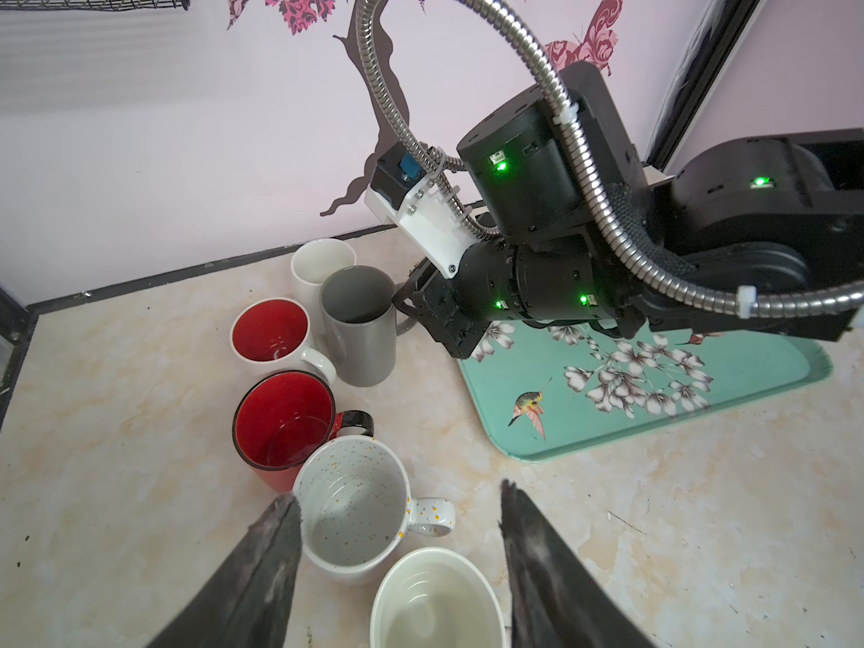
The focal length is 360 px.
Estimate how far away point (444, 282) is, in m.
0.268
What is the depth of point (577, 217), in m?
0.173
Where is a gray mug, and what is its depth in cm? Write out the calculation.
Location: (356, 291)
Edge pixels: (359, 266), (379, 382)
Apparent size = sqrt((379 - 359)^2 + (382 - 266)^2) = 118 px
True size: about 12.9 cm
Depth = focal length * true size / apparent size = 360 * 12.9 / 118 = 39.4 cm
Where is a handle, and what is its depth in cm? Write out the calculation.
Location: (432, 511)
Edge pixels: (410, 517), (455, 517)
Apparent size = 455 - 410 = 45 px
True size: about 3.5 cm
Depth = focal length * true size / apparent size = 360 * 3.5 / 45 = 28.0 cm
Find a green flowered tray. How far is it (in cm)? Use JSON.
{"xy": [576, 383], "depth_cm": 43.6}
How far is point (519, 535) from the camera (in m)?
0.083
